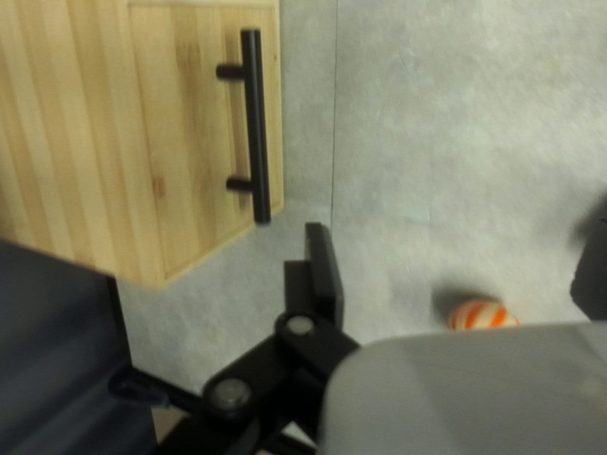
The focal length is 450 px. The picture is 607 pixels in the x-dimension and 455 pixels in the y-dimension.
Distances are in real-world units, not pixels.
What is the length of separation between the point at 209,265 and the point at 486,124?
30.7cm

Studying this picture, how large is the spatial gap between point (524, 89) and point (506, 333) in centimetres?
26.5

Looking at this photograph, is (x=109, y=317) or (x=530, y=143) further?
(x=109, y=317)

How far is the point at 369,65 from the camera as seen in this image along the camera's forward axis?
343mm

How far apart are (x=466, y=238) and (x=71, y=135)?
11.29 inches

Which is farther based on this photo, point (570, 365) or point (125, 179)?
point (125, 179)

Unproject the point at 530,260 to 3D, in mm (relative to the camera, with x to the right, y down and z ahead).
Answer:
(166, 24, 336)

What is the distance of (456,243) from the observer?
35.8 centimetres

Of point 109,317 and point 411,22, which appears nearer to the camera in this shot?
point 411,22

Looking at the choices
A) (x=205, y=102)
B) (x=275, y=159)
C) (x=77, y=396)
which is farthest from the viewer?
(x=77, y=396)

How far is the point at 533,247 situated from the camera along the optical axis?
0.332 meters

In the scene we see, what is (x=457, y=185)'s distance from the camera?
34.1 centimetres

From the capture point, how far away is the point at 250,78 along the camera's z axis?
0.758 ft

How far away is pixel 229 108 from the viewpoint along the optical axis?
31.7cm

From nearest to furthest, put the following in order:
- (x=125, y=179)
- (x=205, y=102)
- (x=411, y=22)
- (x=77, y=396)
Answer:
(x=125, y=179) → (x=205, y=102) → (x=411, y=22) → (x=77, y=396)

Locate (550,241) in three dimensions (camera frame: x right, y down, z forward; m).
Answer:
(0.174, 0.010, 0.325)

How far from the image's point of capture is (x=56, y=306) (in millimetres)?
659

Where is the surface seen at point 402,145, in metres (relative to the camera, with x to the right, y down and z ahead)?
(0.076, -0.063, 0.351)

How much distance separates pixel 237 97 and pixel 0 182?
0.625 ft

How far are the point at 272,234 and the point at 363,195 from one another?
0.339 ft

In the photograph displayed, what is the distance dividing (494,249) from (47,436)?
0.692 m

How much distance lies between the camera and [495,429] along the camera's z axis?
66 millimetres

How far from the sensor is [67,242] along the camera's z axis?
321 millimetres
